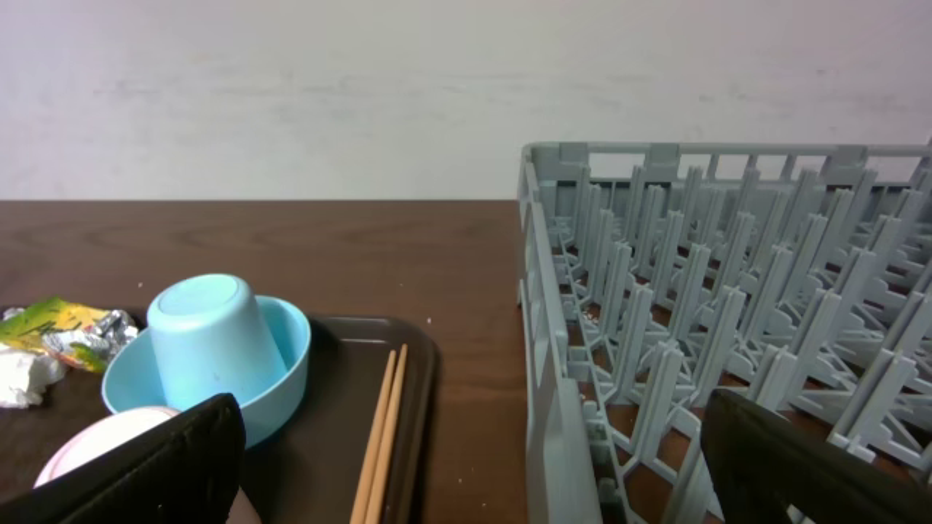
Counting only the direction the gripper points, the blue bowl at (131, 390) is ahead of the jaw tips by 14.9 cm.
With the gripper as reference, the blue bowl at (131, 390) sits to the left.
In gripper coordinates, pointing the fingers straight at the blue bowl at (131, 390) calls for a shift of 19.9 cm to the left and 11.7 cm down.
